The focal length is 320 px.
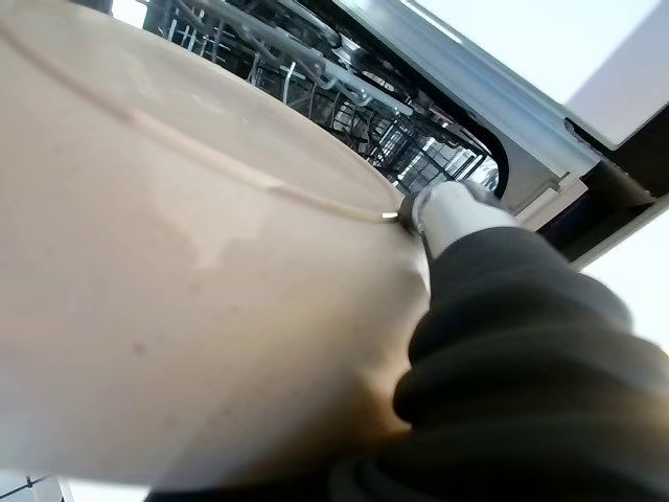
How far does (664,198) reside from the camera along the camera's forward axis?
130 millimetres

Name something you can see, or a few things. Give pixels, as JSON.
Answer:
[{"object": "wire rack", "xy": [315, 72]}]

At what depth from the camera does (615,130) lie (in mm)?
149

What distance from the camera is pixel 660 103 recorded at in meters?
0.134
